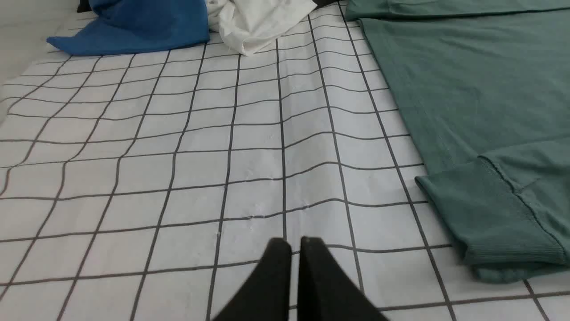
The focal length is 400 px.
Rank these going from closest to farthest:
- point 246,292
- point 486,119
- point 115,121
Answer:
1. point 246,292
2. point 486,119
3. point 115,121

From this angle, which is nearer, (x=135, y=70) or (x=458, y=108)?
(x=458, y=108)

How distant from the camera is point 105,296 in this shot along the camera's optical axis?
0.263 metres

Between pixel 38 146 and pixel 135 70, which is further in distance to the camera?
pixel 135 70

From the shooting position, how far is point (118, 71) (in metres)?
0.508

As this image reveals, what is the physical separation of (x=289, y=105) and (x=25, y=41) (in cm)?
50.0

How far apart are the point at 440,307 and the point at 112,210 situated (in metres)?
0.248

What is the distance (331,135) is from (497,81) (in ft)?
0.613

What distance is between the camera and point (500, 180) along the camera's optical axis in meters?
0.299

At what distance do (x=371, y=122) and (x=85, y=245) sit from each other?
258 millimetres

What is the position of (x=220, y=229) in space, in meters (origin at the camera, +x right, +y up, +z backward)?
(-0.049, -0.047, -0.294)

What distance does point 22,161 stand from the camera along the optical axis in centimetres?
37.7

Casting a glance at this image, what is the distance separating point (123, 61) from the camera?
0.529 m

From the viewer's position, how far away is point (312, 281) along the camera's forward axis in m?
0.089

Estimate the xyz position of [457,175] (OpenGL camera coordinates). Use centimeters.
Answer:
(13.0, -0.8, -30.9)

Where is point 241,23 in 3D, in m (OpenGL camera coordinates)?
(-0.059, 0.184, -0.523)

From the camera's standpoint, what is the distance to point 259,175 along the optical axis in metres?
0.334

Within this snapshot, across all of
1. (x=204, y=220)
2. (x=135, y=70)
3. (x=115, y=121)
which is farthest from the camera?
(x=135, y=70)

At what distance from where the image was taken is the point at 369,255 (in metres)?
0.263

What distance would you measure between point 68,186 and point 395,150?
0.281m

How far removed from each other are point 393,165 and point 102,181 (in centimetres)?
24.7

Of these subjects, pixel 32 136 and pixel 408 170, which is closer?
pixel 408 170

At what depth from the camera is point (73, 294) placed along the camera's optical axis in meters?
0.267
